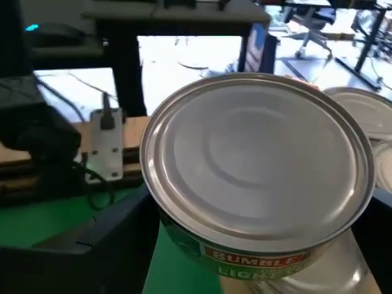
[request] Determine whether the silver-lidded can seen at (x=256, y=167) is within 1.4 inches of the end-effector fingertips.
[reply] Yes
